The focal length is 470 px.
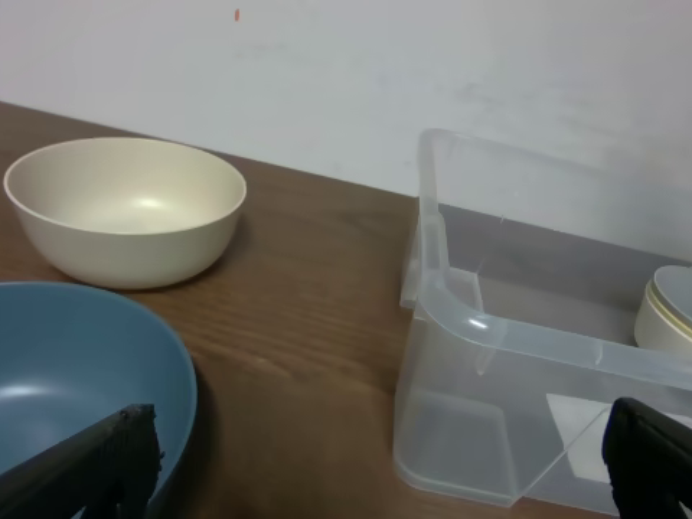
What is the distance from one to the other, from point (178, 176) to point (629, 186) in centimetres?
40.7

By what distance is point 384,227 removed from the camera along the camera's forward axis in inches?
20.48

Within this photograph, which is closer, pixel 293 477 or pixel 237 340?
pixel 293 477

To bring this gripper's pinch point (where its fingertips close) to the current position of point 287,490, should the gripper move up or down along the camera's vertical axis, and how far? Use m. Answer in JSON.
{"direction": "down", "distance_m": 0.088}

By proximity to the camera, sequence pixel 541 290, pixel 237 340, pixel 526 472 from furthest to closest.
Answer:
pixel 541 290 > pixel 237 340 > pixel 526 472

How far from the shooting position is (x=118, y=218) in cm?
42.5

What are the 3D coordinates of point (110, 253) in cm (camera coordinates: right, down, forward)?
(-15.6, -0.4, 31.8)

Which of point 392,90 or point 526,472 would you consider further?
point 392,90

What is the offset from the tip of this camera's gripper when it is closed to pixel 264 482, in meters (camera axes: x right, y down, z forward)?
(-0.047, 0.084, 0.153)

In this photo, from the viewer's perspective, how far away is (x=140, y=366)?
0.271 m

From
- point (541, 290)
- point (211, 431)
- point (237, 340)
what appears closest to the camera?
point (211, 431)

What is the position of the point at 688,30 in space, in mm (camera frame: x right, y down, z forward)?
(353, -236, 459)

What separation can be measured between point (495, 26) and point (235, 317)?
0.396 meters

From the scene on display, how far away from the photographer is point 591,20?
467mm

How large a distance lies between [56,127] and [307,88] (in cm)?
30.2

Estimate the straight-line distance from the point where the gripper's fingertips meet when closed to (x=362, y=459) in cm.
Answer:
19.4

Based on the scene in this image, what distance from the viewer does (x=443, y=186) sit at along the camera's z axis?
0.410 meters

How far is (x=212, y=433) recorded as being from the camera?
0.268m

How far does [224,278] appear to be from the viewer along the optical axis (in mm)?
390

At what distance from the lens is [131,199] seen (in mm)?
439

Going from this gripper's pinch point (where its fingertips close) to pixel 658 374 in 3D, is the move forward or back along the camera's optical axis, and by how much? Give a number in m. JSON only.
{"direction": "forward", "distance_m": 0.081}

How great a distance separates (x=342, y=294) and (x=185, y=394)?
18.5 centimetres

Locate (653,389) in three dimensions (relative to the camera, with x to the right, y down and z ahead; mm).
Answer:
(123, 52, 178)

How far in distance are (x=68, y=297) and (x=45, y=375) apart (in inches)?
1.86

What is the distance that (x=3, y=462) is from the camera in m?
0.236

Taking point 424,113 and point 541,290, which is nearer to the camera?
point 541,290

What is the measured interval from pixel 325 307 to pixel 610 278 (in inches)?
11.02
